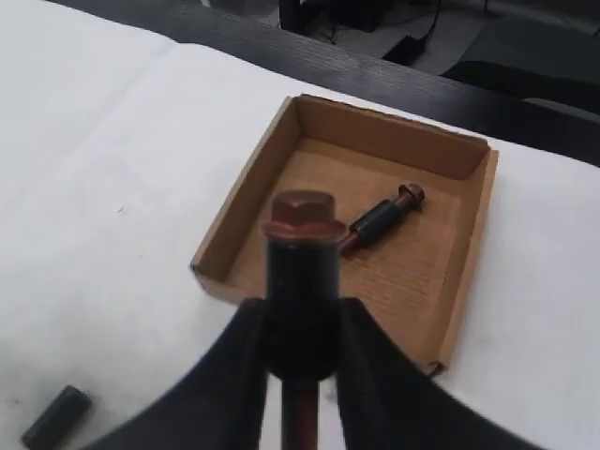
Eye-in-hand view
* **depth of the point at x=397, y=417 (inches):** 2.7
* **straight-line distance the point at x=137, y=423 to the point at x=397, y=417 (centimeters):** 3.7
